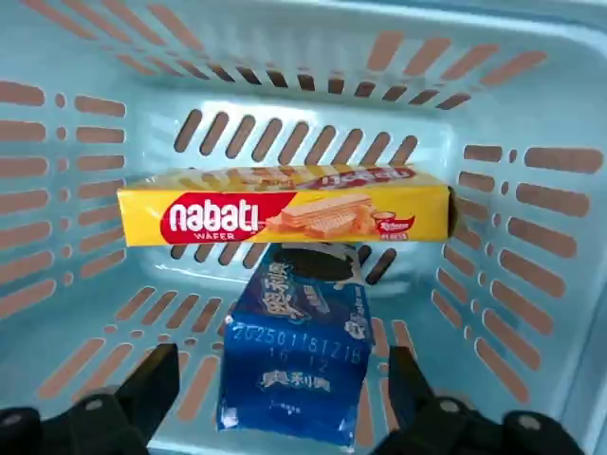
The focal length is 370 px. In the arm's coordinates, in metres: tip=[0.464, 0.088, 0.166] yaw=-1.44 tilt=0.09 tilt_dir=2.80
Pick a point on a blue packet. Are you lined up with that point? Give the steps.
Blue packet: at (296, 366)
Spot straight below the gripper: (285, 351)
Error right in the image ≈ 0.005 m
Error up in the image ≈ -0.002 m
Image right, in the arm's axes = (cos(yaw), sin(yaw)) = (cos(-1.44), sin(-1.44)) = (0.130, -0.991)
Image up, in the arm's axes = (-sin(yaw), cos(yaw)) = (0.991, 0.130)
Move = error right · image right + error up · image up = 0.005 · (0.130, -0.991) + (-0.002) · (0.991, 0.130) = (-0.001, -0.005) m
Target = tip + move = (0.464, 0.088) + (-0.001, -0.005) = (0.463, 0.083) m
Distance to move = √((-0.001)² + (-0.005)²) = 0.005 m
Lined up (within 0.02 m)? 0.005 < 0.02, so yes
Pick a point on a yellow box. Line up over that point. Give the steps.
Yellow box: at (285, 216)
Spot straight below the gripper: (285, 351)
Error right in the image ≈ -0.007 m
Error up in the image ≈ 0.047 m
Image right, in the arm's axes = (cos(yaw), sin(yaw)) = (cos(-1.44), sin(-1.44)) = (0.130, -0.991)
Image up, in the arm's axes = (-sin(yaw), cos(yaw)) = (0.991, 0.130)
Move = error right · image right + error up · image up = -0.007 · (0.130, -0.991) + 0.047 · (0.991, 0.130) = (0.046, 0.013) m
Target = tip + move = (0.464, 0.088) + (0.046, 0.013) = (0.510, 0.101) m
Distance to move = √(0.046² + 0.013²) = 0.048 m
Already lined up (within 0.02 m)? 0.048 ≥ 0.02, so no
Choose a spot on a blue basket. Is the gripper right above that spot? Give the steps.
Blue basket: at (512, 236)
Spot straight below the gripper: (285, 351)
Error right in the image ≈ 0.121 m
Error up in the image ≈ 0.038 m
Image right, in the arm's axes = (cos(yaw), sin(yaw)) = (cos(-1.44), sin(-1.44)) = (0.130, -0.991)
Image up, in the arm's axes = (-sin(yaw), cos(yaw)) = (0.991, 0.130)
Move = error right · image right + error up · image up = 0.121 · (0.130, -0.991) + 0.038 · (0.991, 0.130) = (0.053, -0.115) m
Target = tip + move = (0.464, 0.088) + (0.053, -0.115) = (0.517, -0.027) m
Distance to move = √(0.053² + (-0.115)²) = 0.127 m
Lined up (within 0.02 m)? 0.127 ≥ 0.02, so no
